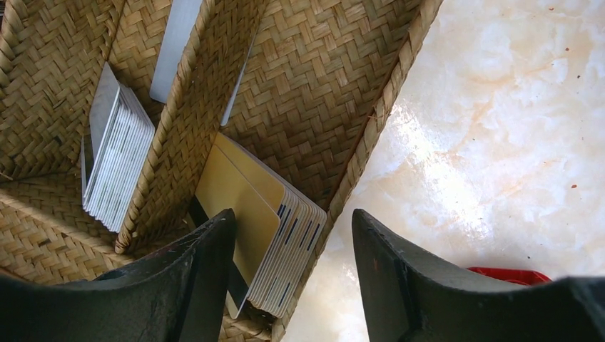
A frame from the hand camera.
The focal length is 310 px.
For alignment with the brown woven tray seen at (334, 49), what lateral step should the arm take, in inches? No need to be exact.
right: 1 inch
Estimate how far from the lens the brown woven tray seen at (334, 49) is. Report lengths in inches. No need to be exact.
7 inches
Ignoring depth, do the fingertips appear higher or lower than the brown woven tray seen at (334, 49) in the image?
lower
